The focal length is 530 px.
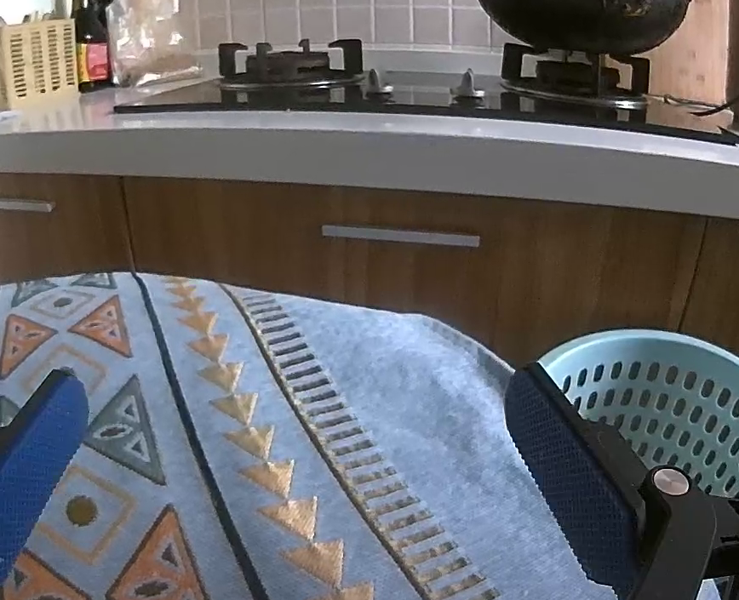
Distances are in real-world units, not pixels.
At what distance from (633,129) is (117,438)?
50.4 cm

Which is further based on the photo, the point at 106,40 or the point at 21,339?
the point at 106,40

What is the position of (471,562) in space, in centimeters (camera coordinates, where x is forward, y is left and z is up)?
(20.8, -4.8, -11.7)

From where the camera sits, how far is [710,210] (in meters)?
0.392

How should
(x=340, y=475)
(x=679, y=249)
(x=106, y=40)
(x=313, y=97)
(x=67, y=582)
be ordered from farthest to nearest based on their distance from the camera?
(x=106, y=40), (x=313, y=97), (x=679, y=249), (x=340, y=475), (x=67, y=582)

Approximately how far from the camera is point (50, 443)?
0.086 meters

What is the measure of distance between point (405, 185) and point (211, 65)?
718mm

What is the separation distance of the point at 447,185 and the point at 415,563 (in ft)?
1.011

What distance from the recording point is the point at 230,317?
34.2 centimetres

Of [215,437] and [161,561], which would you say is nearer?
[161,561]

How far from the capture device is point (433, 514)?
0.760 feet

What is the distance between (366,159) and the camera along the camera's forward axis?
1.405 feet

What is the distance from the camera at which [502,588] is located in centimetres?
19.6

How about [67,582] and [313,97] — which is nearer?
[67,582]

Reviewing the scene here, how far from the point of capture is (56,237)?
1.795ft

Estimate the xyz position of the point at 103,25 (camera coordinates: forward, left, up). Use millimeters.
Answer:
(774, 483, 498)

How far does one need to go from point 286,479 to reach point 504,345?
324 mm

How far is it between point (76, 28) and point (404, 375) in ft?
2.834

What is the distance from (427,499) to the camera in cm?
24.1

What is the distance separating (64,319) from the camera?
327mm

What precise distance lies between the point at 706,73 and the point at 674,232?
0.590m

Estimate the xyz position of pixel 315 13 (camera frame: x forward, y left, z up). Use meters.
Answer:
(0.893, 0.093, 0.548)

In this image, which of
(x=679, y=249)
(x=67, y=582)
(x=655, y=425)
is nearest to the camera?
(x=67, y=582)
